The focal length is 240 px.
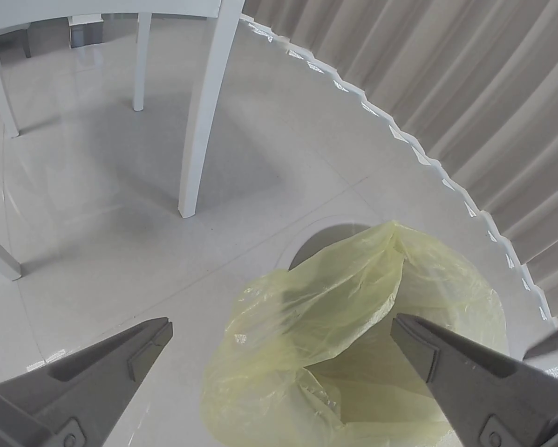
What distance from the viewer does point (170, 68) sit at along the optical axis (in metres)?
0.738

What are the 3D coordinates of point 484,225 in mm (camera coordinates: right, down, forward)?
(1056, 34, 1021)

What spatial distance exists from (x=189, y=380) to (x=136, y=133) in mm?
549

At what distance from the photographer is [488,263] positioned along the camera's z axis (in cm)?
83.8

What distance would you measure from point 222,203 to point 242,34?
4.480 feet

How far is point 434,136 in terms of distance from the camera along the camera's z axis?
1.052 m

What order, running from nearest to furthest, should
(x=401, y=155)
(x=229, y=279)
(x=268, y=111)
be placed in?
(x=229, y=279)
(x=268, y=111)
(x=401, y=155)

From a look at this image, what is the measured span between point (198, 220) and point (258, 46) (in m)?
1.253

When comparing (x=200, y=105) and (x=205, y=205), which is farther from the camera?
(x=205, y=205)

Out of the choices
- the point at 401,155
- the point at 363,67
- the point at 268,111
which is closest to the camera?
the point at 268,111

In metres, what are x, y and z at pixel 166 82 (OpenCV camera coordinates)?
(-0.378, -0.464, 0.681)

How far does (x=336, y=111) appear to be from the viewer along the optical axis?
1.017 metres

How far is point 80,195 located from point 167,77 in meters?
0.554

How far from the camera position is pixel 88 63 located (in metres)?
0.597

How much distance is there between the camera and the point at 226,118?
682 millimetres

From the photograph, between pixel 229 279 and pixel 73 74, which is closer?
pixel 229 279

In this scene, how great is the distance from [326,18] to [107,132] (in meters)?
1.393

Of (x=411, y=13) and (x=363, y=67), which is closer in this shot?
(x=411, y=13)

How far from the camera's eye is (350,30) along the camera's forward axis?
1.117 m

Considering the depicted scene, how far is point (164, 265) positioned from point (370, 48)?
140.4 centimetres

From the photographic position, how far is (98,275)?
0.338 meters

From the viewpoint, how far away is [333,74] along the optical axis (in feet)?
4.281

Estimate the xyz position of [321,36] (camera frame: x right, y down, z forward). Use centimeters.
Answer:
(26.3, -112.5, 120.5)
